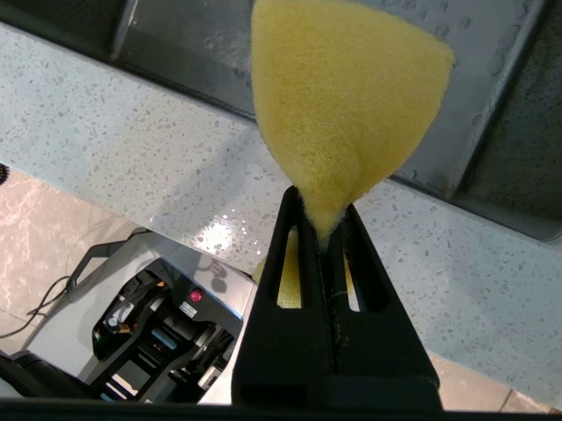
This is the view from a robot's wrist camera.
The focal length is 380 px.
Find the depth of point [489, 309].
262 millimetres
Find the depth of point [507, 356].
262 millimetres
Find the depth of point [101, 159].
288 millimetres
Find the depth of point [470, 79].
469 millimetres
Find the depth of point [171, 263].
988 millimetres
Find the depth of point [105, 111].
284 millimetres
